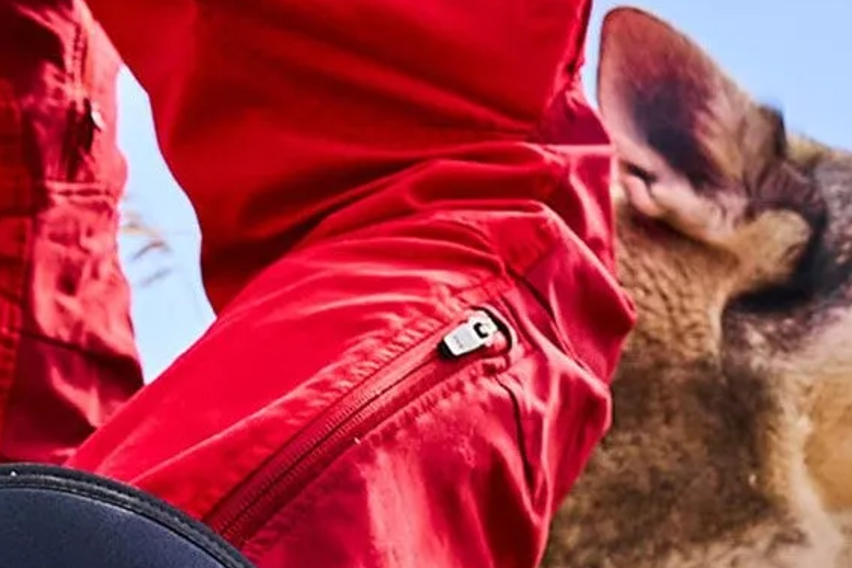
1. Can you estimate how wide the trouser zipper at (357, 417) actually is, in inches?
0.5 inches.
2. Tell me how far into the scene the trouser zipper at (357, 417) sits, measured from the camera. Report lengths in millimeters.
854 millimeters.
